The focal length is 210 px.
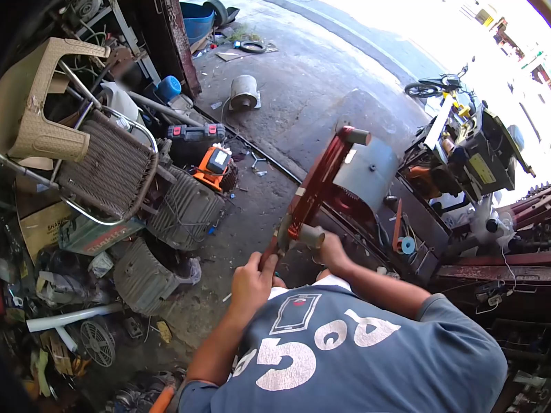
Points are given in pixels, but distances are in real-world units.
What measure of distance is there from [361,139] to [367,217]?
0.741m

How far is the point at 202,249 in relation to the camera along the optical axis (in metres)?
1.381

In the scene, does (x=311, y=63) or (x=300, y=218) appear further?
(x=311, y=63)

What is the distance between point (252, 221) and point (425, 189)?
1.253 meters

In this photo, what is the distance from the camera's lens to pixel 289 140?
5.113 ft

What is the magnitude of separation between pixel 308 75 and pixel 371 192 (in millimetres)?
1703

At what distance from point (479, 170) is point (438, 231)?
1.634ft

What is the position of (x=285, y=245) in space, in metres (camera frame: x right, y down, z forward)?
(0.020, 0.081, 0.441)

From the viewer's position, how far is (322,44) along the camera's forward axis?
226.5 centimetres

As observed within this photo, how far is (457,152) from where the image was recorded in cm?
82.7

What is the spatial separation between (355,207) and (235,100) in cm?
119.5

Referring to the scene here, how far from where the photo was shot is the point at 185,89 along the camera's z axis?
1.449 meters

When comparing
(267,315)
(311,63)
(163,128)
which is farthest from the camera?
(311,63)

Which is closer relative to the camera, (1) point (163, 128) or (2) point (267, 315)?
(2) point (267, 315)

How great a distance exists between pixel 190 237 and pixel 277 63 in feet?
6.336

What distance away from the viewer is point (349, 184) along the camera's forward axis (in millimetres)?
834

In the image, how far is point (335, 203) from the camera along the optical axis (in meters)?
1.035

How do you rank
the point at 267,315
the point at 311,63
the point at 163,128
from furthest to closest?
1. the point at 311,63
2. the point at 163,128
3. the point at 267,315

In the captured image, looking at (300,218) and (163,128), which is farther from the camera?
(163,128)

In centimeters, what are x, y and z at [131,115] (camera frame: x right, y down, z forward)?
(-64.8, -39.8, 71.3)

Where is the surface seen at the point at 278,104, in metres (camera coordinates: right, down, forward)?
(0.011, -0.865, 1.660)

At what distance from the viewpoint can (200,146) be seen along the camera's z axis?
1.241 meters

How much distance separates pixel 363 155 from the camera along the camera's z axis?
0.828 metres
